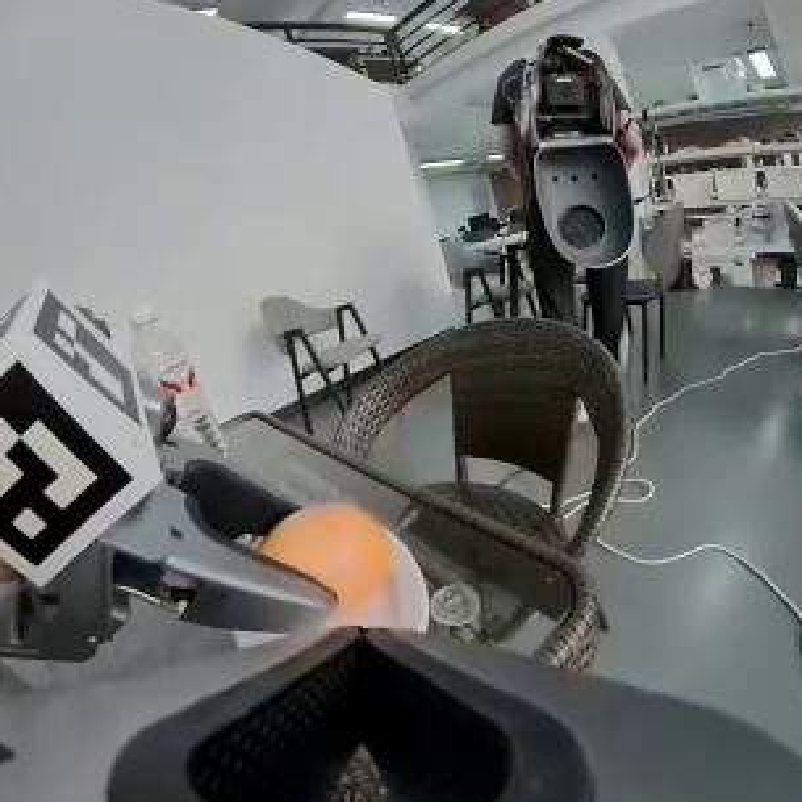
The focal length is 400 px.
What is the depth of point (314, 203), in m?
2.175
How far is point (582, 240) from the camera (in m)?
1.162
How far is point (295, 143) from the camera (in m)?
2.016
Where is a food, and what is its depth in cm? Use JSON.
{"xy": [335, 542], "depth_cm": 20.1}
